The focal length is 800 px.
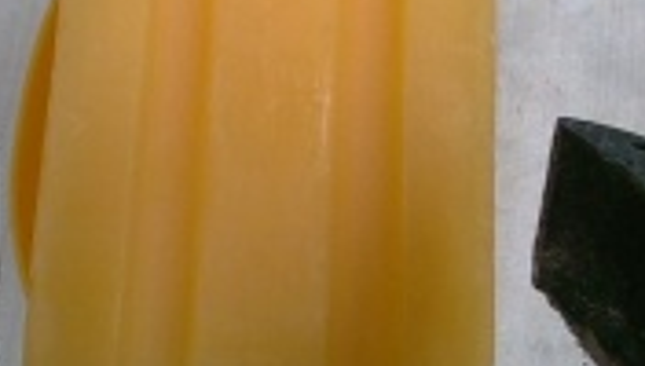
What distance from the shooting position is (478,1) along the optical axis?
12.8 cm

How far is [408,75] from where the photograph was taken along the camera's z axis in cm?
12.5

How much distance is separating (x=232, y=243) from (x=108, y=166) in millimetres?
22

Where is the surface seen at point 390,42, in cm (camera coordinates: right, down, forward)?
(1.0, -2.2, 12.7)

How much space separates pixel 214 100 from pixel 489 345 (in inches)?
2.14

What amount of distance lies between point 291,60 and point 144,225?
0.111 feet

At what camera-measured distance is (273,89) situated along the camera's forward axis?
0.123m

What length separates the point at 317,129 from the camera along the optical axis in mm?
123

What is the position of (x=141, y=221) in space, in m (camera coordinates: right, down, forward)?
(-0.027, 0.006, 0.118)

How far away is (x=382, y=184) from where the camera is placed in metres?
0.124

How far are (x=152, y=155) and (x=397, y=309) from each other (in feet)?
0.142

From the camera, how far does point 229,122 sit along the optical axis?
0.121 metres

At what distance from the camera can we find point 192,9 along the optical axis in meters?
0.123

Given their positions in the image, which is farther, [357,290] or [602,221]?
[357,290]

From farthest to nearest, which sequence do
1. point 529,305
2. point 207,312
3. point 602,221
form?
point 529,305
point 207,312
point 602,221

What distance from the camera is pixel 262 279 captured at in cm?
12.0

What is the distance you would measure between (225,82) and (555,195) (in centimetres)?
5.0

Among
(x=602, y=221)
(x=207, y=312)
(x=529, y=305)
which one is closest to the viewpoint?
(x=602, y=221)

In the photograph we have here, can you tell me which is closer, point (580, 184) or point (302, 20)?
point (580, 184)

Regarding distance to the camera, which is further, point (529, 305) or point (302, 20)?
point (529, 305)

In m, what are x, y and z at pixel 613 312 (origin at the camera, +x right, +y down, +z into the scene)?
(0.031, 0.014, 0.093)

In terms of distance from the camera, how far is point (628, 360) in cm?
9.1
